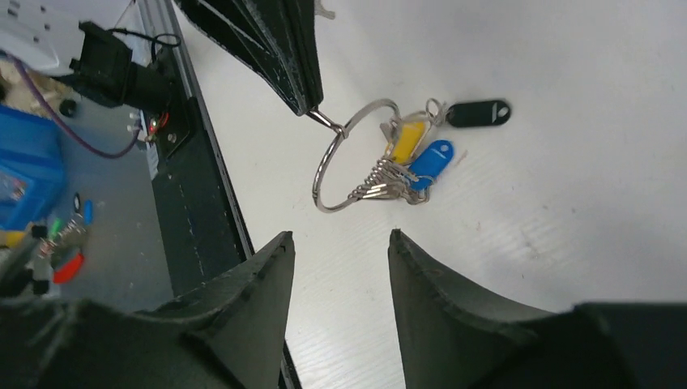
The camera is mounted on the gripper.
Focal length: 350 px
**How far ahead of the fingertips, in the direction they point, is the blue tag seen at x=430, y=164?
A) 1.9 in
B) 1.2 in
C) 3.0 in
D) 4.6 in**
D

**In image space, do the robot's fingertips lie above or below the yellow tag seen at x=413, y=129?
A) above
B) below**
B

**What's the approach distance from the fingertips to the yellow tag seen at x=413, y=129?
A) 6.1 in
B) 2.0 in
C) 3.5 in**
A

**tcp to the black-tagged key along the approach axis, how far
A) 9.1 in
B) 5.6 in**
B

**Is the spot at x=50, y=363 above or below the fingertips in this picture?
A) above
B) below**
B

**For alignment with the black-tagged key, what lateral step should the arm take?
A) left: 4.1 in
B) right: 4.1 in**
B

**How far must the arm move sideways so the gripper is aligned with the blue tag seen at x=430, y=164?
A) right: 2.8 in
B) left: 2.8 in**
A

